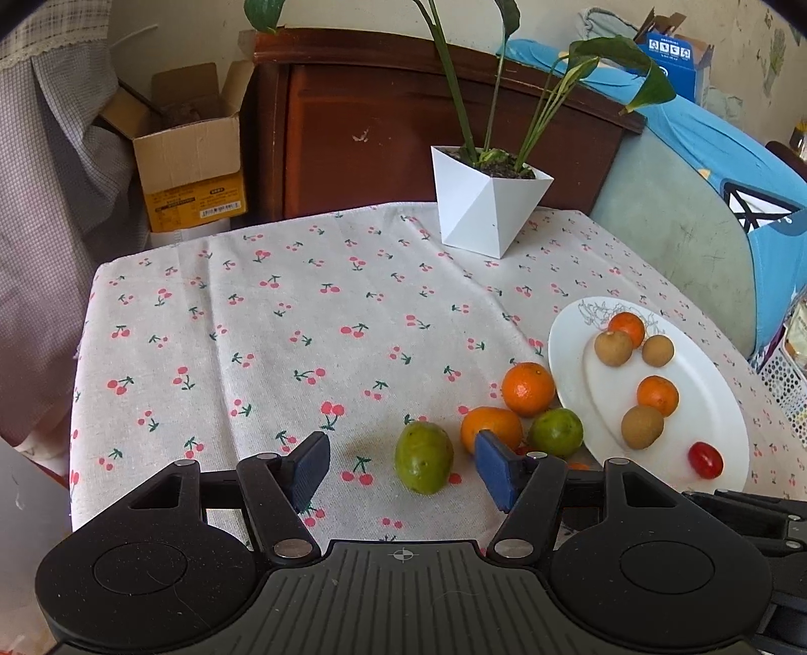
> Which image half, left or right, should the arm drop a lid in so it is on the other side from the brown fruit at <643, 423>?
left
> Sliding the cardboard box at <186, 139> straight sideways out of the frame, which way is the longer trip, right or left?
right
